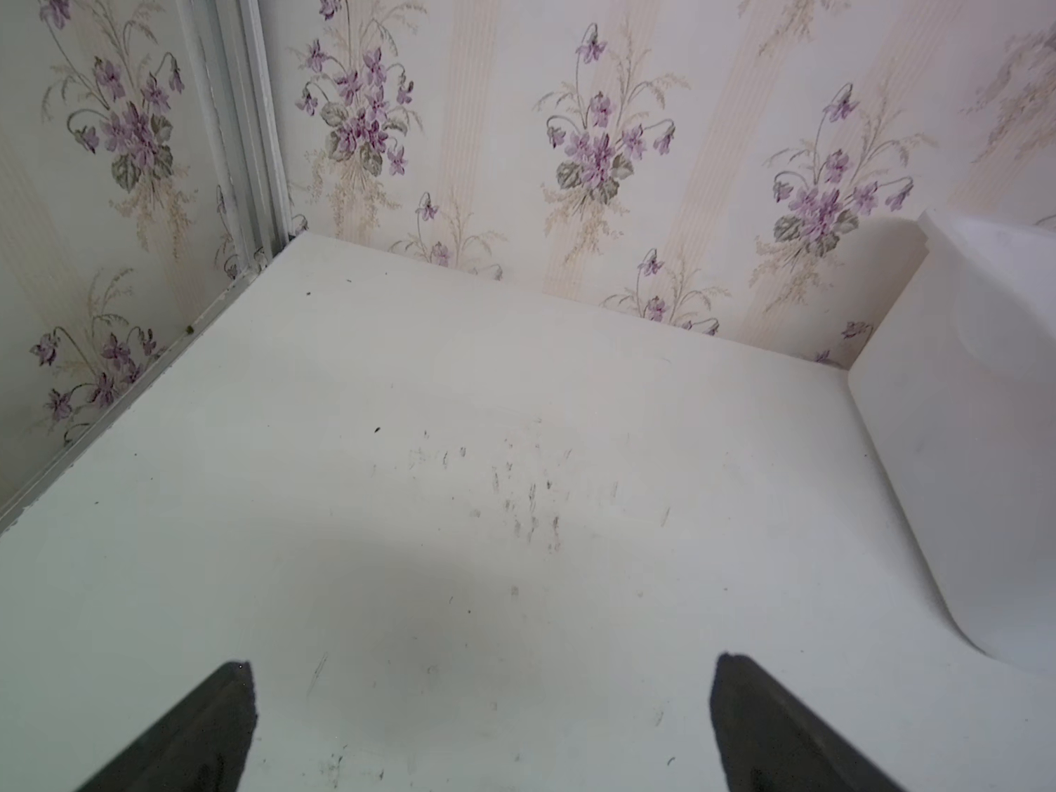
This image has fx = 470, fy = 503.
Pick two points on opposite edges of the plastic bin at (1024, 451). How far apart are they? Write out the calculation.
Physical size ≈ 30.8 cm
Edge pixels: (1010, 225), (1010, 662)
Apparent size = 662 - 225 = 437 px
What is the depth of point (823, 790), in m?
0.066
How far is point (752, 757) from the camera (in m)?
0.082
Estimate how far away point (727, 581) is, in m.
0.296
